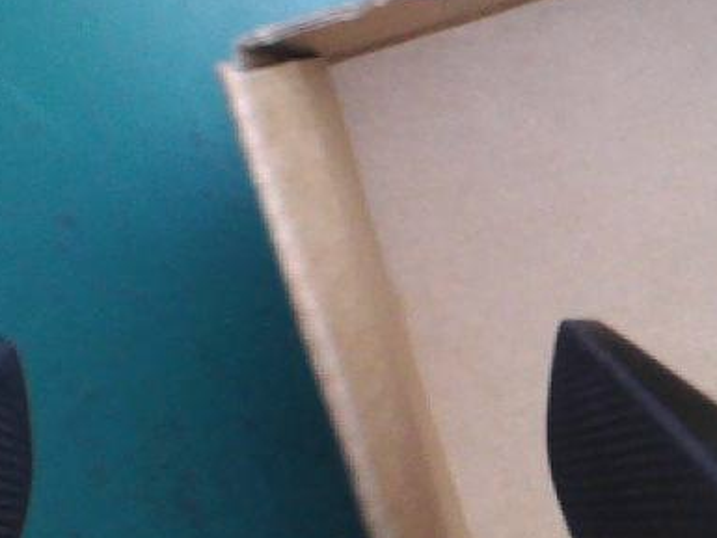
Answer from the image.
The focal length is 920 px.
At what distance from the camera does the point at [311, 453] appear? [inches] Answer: 9.1 inches.
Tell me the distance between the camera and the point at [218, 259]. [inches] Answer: 8.7 inches.
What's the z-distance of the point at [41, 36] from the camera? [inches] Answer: 8.2 inches.
